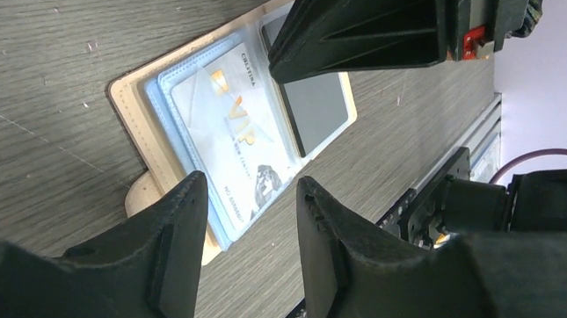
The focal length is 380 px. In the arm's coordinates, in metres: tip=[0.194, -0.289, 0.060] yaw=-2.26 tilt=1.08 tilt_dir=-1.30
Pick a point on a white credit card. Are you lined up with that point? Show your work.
White credit card: pixel (221, 101)
Where the gripper would land if lowered vertically: (178, 170)
Error right in the image ≈ 0.018 m
Error up in the image ≈ 0.033 m
Image right, in the arm's axes = (cos(yaw), sin(yaw)) = (cos(-2.26), sin(-2.26)) = (-0.636, -0.772)
Image up, in the arm's axes = (-sin(yaw), cos(yaw)) = (0.772, -0.636)
Move = error right × image right + error up × image up = 0.018 × (-0.636, -0.772) + 0.033 × (0.772, -0.636) = (0.014, -0.035) m
Target = tip + move = (0.194, -0.289) + (0.014, -0.035) = (0.208, -0.324) m
Distance to move = √(0.014² + (-0.035)²) = 0.038 m
Lined up (within 0.02 m)? 0.038 ≥ 0.02, so no
